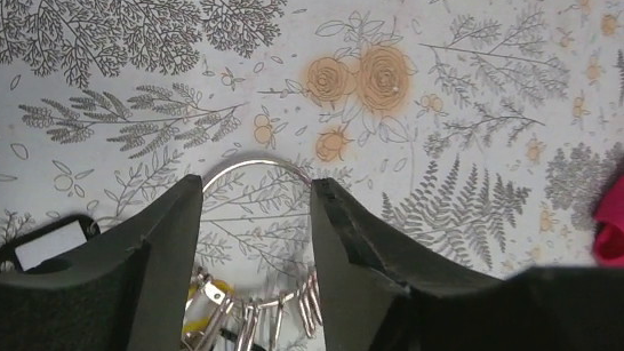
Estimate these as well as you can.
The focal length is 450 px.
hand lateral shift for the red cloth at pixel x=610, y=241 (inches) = right: 11.6
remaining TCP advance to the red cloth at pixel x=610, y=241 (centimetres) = 8.2
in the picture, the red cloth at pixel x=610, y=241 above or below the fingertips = below
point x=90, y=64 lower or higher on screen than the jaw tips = higher
